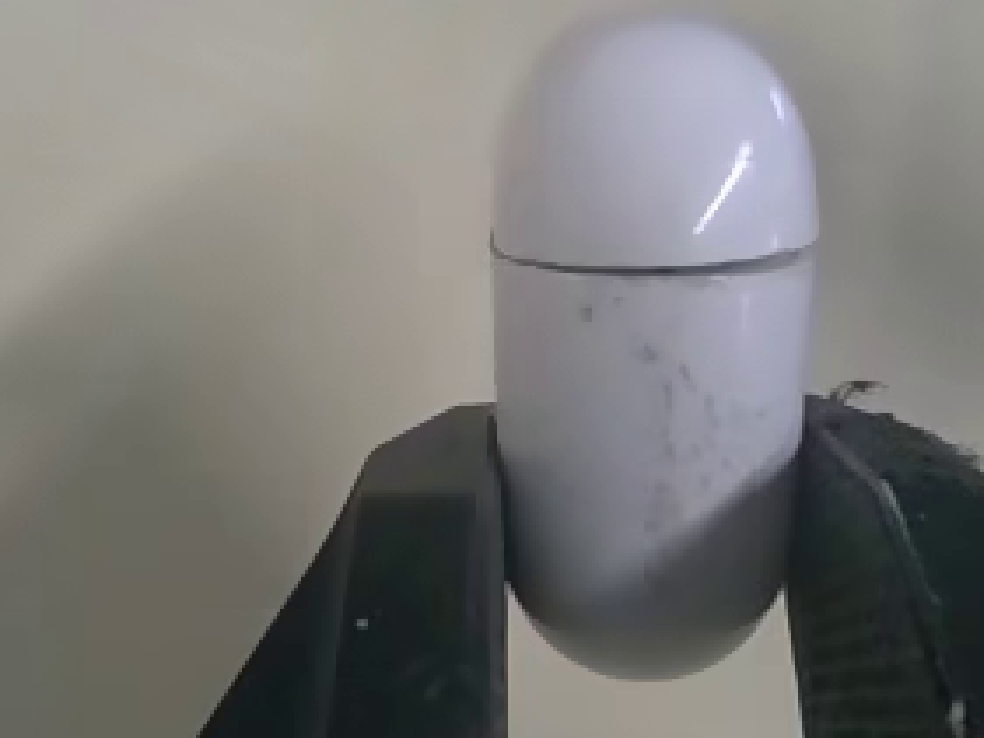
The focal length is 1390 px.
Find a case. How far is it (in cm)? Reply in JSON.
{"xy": [649, 330], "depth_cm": 8.0}
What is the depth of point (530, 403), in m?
0.084
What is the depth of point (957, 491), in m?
0.076
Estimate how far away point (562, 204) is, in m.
0.081
